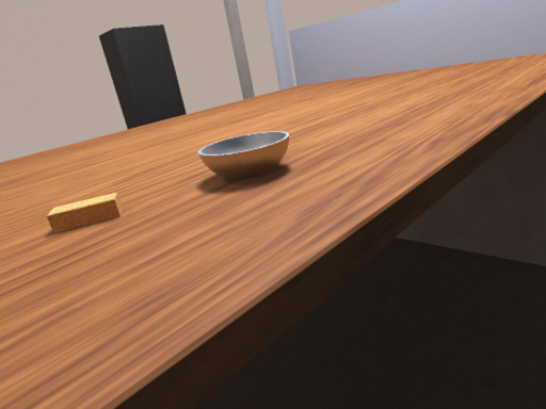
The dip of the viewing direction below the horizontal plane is 20°.
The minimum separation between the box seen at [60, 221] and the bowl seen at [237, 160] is 3.4 inches.
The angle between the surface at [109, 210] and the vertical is 0°.
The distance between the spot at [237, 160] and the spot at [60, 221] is 6.5 inches.
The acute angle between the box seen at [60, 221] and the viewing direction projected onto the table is 78°.
